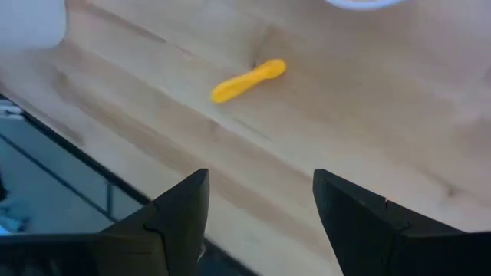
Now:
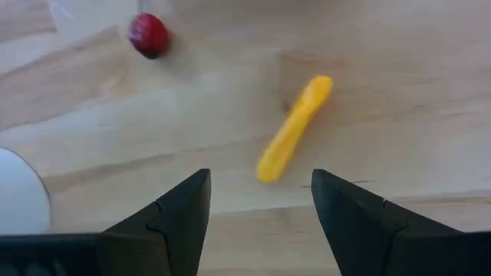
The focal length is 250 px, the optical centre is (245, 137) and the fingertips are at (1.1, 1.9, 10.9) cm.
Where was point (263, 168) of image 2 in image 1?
[215, 93]
